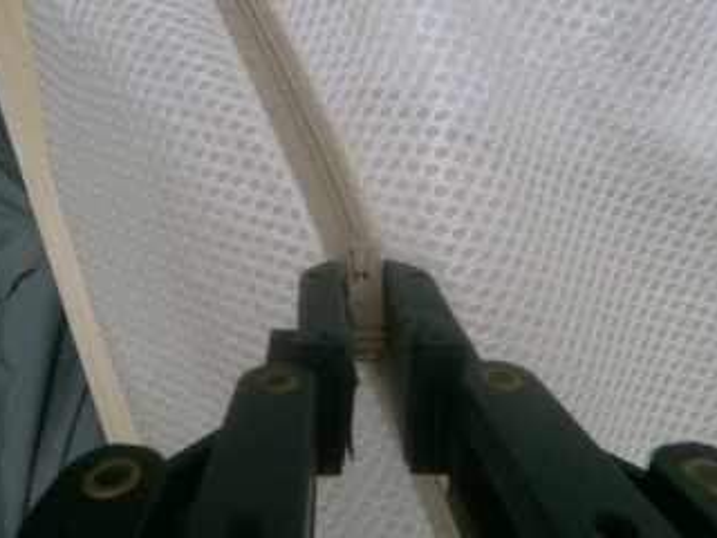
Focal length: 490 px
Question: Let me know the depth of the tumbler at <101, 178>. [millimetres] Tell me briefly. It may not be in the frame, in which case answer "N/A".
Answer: N/A

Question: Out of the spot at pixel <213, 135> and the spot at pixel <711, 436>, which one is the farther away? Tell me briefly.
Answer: I'd go with the spot at pixel <711, 436>.

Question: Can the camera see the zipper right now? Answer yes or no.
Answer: yes

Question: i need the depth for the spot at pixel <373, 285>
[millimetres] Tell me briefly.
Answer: Close to 96 millimetres.

